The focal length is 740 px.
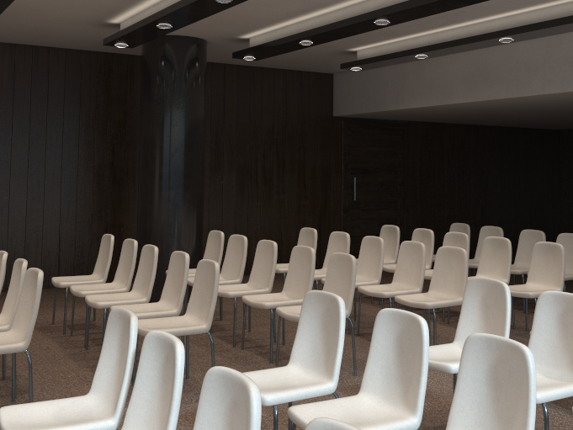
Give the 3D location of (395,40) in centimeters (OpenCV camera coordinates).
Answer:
(132, -211, 876)

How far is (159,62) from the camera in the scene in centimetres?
860

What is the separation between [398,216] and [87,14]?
6.88m

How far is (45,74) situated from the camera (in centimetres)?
952

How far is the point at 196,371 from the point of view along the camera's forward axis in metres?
5.91

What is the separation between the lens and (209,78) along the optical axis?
1071 centimetres

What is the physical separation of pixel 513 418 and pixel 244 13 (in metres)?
5.33

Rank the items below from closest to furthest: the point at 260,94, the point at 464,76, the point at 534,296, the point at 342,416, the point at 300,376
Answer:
the point at 342,416, the point at 300,376, the point at 534,296, the point at 464,76, the point at 260,94

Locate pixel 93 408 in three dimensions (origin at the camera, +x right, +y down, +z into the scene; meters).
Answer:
(-0.88, 0.87, 3.51)

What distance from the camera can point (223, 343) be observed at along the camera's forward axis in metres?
6.84

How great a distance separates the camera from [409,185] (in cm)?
1273

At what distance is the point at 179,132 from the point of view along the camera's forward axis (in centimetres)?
866

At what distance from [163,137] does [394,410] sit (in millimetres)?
5757

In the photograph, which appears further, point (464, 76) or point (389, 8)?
point (464, 76)

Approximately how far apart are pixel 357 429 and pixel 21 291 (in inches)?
150

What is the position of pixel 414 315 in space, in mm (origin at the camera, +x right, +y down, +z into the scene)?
(591, 459, 3501)

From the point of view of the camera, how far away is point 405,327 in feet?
11.7

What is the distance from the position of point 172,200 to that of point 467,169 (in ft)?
21.8

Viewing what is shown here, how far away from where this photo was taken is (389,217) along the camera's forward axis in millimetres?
12569

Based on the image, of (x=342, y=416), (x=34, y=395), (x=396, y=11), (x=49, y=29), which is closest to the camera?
(x=342, y=416)

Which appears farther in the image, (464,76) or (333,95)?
(333,95)

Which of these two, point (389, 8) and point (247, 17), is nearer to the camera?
point (389, 8)

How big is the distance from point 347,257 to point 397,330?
94.0 inches
